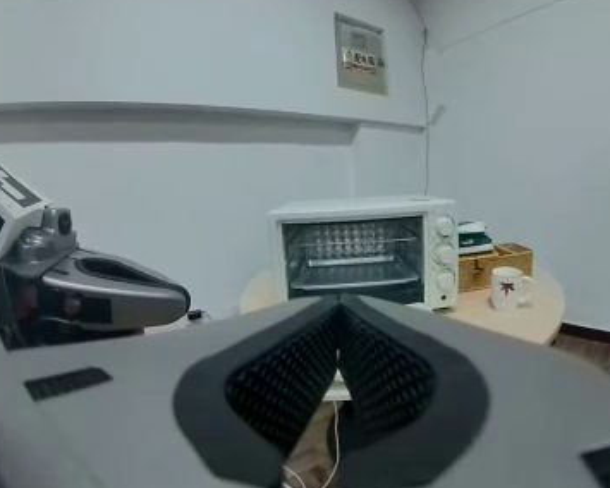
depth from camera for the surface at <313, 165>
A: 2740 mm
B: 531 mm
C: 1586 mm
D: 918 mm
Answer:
C: 1586 mm
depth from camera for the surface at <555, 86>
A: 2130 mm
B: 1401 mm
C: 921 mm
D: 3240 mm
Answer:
C: 921 mm
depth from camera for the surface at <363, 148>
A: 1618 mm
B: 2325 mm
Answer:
A: 1618 mm
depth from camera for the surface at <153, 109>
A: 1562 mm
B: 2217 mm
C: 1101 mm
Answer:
C: 1101 mm
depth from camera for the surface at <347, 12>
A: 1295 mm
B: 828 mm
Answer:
A: 1295 mm
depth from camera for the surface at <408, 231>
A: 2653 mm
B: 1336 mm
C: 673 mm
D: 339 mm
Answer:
C: 673 mm
